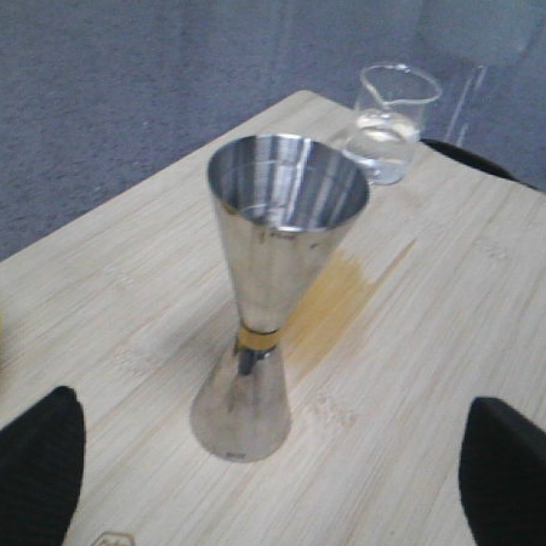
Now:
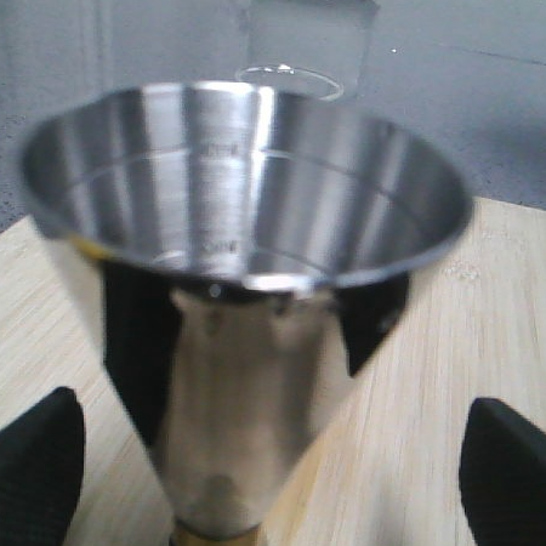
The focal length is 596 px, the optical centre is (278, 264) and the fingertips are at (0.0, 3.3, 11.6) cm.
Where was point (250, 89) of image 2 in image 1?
[300, 138]
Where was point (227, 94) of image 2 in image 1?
[291, 139]
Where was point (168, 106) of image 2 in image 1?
[265, 142]
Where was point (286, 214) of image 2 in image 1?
[307, 194]
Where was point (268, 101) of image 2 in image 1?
[307, 145]
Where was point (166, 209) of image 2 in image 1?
[258, 185]
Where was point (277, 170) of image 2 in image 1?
[307, 174]
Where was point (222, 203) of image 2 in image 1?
[282, 185]
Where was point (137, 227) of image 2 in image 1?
[245, 193]
